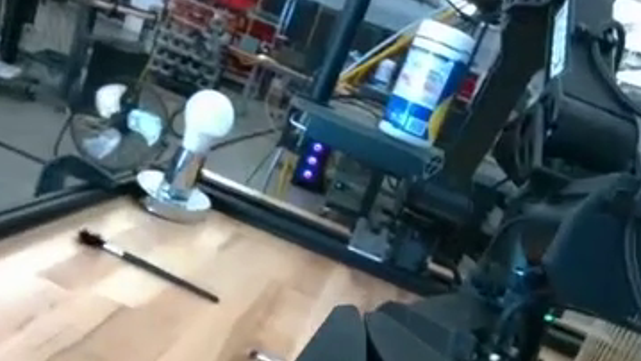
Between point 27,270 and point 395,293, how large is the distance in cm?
32.5

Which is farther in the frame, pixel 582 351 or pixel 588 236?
pixel 582 351

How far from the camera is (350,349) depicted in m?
0.084

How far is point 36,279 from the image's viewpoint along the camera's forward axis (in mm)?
355

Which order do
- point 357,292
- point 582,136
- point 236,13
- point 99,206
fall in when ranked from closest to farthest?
point 582,136 < point 99,206 < point 357,292 < point 236,13

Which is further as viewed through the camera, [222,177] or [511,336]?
[222,177]

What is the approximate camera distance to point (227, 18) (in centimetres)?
340.1

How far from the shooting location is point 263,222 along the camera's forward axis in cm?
59.1

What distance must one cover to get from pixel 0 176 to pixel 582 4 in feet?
6.613

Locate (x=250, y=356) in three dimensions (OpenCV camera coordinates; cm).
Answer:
(-4.6, 11.6, 37.1)

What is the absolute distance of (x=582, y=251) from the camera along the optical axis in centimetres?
30.5

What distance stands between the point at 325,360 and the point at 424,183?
665mm

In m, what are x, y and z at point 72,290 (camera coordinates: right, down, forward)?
(-0.158, 0.070, 0.360)

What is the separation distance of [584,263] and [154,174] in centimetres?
40.3

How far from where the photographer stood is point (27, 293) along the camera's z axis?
339 mm

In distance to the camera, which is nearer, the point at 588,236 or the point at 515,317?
the point at 588,236

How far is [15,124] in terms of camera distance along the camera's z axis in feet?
8.039

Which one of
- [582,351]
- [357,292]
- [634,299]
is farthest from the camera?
[582,351]

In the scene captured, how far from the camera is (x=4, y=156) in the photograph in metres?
2.116

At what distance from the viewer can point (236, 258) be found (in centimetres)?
48.5

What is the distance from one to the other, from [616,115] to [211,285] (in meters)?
0.297

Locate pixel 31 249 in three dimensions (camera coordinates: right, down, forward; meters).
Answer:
(-0.194, 0.046, 0.383)

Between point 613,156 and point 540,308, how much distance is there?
0.327 feet
